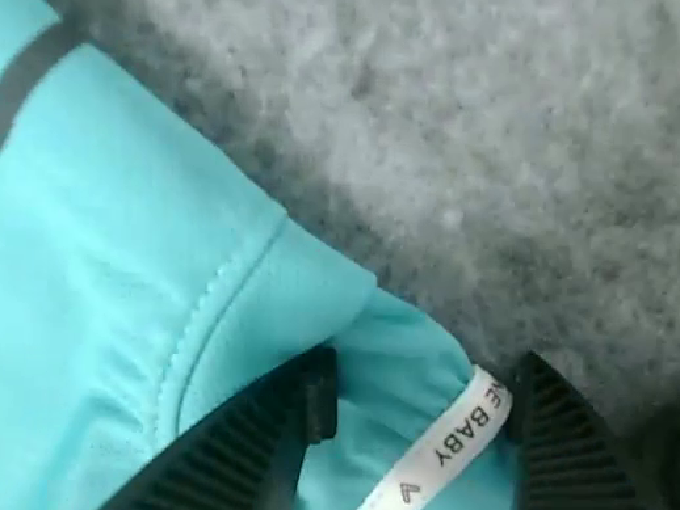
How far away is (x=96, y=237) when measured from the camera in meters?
0.102

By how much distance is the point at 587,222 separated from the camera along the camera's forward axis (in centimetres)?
10.7

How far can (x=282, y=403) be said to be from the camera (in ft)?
0.342

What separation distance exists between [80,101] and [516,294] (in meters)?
0.082

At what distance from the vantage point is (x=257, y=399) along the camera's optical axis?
0.339 ft

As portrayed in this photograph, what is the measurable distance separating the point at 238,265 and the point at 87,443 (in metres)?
0.049

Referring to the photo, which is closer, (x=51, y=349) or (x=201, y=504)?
(x=201, y=504)

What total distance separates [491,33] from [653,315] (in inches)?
2.47

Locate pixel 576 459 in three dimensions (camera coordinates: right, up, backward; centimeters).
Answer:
(3.7, -3.2, -9.0)

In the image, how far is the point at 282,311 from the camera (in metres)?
0.105

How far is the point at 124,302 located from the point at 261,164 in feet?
0.112

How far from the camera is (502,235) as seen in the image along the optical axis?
10.8 centimetres

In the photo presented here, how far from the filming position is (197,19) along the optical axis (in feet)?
0.318

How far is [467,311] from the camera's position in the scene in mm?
113

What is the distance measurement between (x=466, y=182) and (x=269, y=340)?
0.045m

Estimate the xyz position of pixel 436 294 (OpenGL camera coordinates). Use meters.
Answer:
(0.018, -0.008, -0.112)

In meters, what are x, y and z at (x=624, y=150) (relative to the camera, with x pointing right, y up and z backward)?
(0.050, 0.019, -0.102)

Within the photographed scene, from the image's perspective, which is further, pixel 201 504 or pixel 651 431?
pixel 651 431

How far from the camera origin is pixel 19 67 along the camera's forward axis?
9.2cm

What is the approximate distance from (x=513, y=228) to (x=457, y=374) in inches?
1.14

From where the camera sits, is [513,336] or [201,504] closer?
[201,504]
